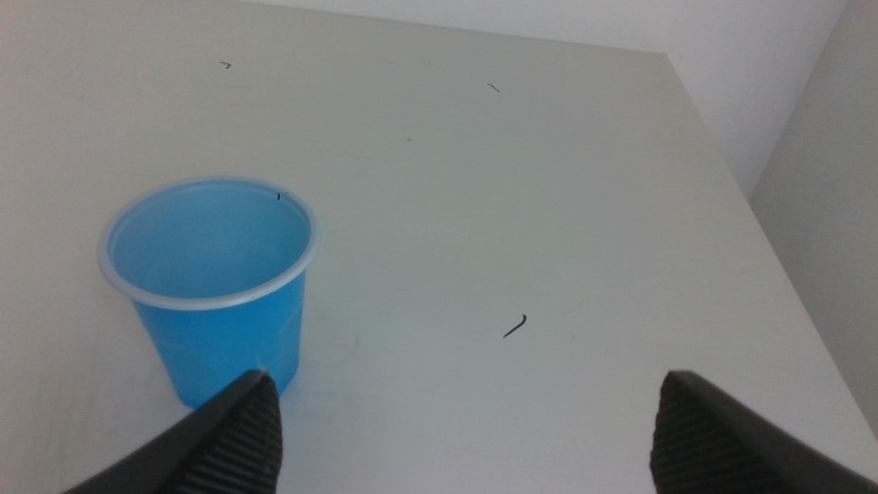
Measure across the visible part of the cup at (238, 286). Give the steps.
True size ≈ 5.5 cm
Endpoints: (135, 307), (304, 273)
Size in pixels = √((304 − 135)² + (307 − 273)²) = 172 px
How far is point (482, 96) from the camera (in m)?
0.497
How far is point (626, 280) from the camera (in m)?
0.337
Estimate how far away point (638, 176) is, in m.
0.425
